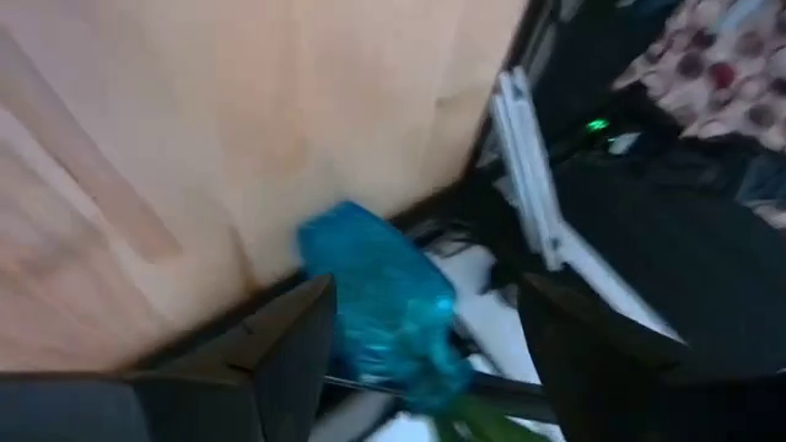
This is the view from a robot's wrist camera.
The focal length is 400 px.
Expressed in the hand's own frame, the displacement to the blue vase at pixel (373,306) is 22 millimeters left, 63 millimeters down and 95 millimeters forward.
